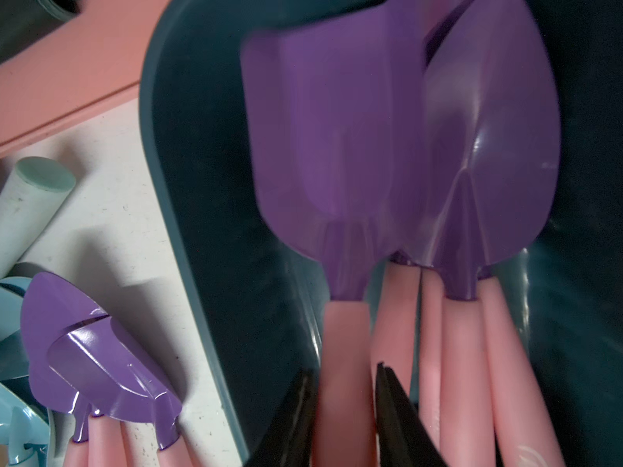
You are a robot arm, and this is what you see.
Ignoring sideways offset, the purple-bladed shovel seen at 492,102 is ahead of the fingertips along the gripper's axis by 4.7 centimeters.
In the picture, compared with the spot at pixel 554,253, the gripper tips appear lower.
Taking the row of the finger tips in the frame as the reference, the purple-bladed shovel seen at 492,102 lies above it.
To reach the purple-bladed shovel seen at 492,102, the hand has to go right.
